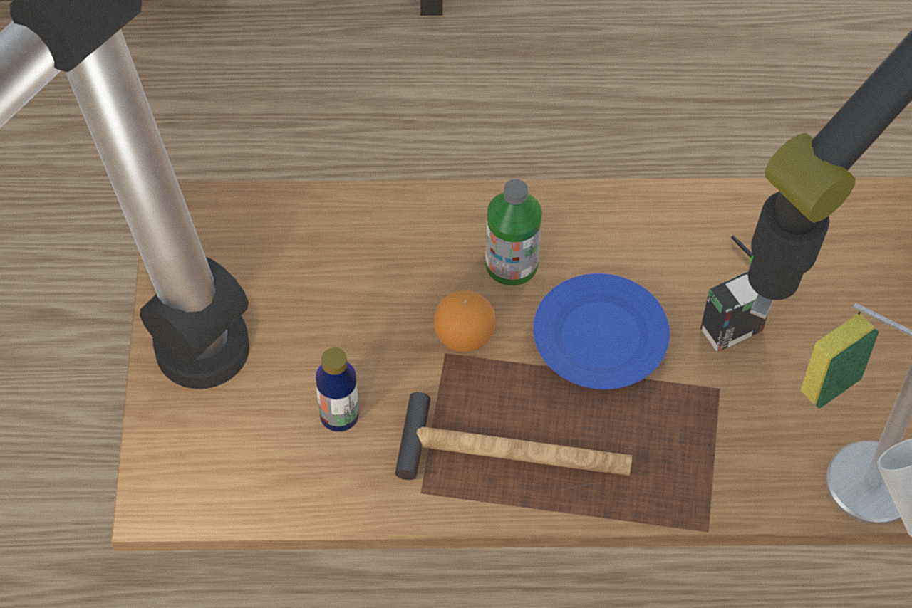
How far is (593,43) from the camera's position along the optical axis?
12.350 feet

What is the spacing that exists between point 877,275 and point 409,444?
26.25 inches

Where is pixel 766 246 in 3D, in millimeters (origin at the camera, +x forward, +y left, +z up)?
(1987, -331, 61)

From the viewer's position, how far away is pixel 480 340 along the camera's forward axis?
2330mm

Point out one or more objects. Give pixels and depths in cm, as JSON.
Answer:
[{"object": "plate", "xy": [601, 331], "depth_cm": 238.4}, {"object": "sponge", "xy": [838, 360], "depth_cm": 197.9}]

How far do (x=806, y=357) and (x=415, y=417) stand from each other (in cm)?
50.8

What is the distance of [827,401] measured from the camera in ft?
6.75

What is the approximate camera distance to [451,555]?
3147 mm

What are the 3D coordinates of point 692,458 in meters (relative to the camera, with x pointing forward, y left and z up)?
(2.290, -0.292, -0.190)

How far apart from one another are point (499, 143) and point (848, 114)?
1770 mm

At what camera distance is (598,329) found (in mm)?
2385

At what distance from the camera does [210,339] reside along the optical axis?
2.26 meters

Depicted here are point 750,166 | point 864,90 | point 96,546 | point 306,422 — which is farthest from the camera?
point 750,166

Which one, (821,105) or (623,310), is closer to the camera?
(623,310)

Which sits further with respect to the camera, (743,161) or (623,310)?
(743,161)

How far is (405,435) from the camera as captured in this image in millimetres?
2278

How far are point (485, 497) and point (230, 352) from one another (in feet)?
1.21

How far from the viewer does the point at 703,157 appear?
11.842ft
